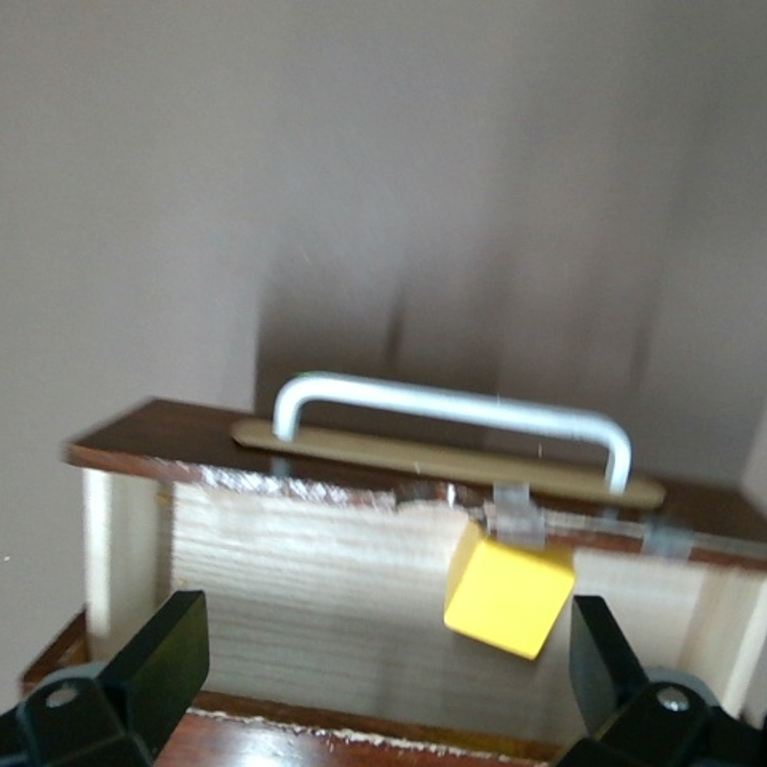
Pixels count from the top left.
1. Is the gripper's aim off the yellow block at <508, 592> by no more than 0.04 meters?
no
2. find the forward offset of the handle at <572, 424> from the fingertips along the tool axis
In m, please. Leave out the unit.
0.119
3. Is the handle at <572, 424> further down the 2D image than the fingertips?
no
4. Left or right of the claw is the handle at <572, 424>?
right
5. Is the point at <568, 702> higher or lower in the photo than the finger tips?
lower
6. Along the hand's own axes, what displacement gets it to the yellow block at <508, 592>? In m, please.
0.045 right, 0.047 down, 0.112 forward
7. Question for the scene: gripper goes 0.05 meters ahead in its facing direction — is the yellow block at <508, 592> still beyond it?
yes
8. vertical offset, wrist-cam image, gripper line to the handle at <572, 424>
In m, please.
0.029 up
